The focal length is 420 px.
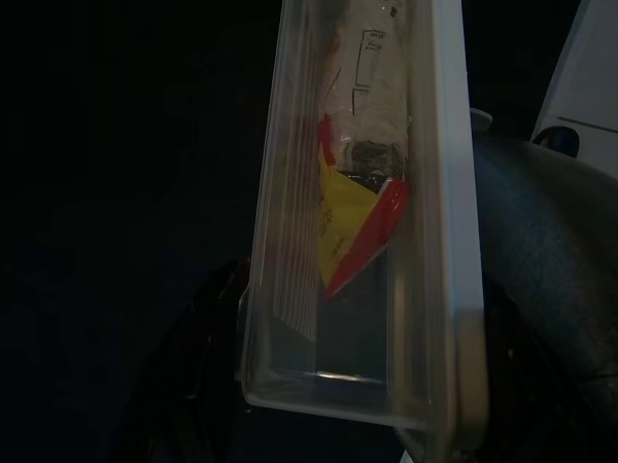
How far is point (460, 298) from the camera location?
0.276ft

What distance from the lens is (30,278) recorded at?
0.401 metres

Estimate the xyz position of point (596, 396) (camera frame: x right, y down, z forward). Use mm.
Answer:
(61, 35, 85)

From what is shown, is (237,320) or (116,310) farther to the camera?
(116,310)

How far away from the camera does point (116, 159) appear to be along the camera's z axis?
0.405 m

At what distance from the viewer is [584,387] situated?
8.4cm

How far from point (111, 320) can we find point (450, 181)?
0.391 meters

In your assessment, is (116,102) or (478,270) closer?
(478,270)

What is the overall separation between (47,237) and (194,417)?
40.2 cm

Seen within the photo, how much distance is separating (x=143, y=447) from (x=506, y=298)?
0.236 feet

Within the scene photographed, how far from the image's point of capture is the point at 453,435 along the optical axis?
7.9 cm

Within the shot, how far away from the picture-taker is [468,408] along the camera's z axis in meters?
0.078

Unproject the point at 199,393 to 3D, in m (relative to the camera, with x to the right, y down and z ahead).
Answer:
(-0.019, 0.028, 0.071)

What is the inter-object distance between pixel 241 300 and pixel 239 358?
13 millimetres

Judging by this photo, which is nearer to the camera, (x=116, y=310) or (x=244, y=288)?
(x=244, y=288)

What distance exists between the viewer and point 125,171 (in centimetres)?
40.5

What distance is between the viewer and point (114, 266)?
0.403 m
